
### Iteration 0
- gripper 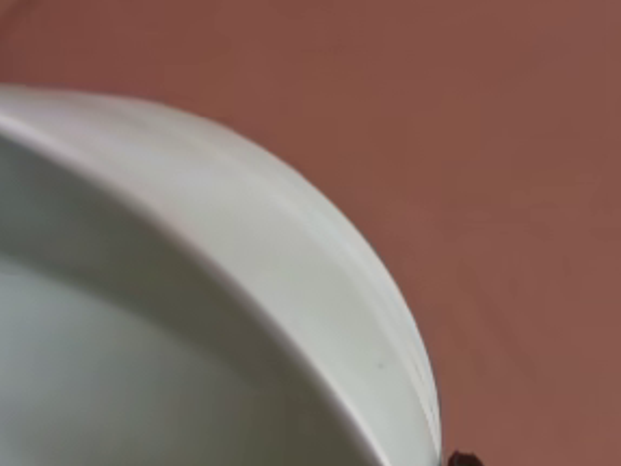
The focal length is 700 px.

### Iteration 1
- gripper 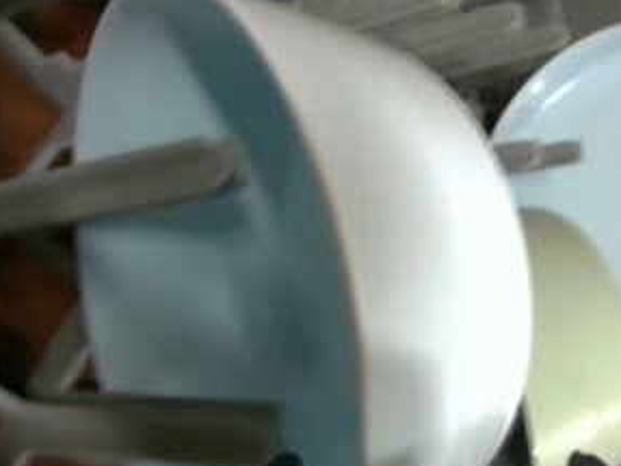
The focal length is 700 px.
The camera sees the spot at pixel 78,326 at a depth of 0.196m.
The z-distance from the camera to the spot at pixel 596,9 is 0.387m.
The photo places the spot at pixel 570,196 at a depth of 0.331m.
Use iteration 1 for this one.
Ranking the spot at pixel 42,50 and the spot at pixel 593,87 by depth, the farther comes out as the spot at pixel 593,87.
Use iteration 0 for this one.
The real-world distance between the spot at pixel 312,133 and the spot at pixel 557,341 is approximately 0.162m.
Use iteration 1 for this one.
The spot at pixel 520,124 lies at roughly 0.329m from the camera.
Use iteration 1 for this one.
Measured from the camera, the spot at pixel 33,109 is 0.204m away.
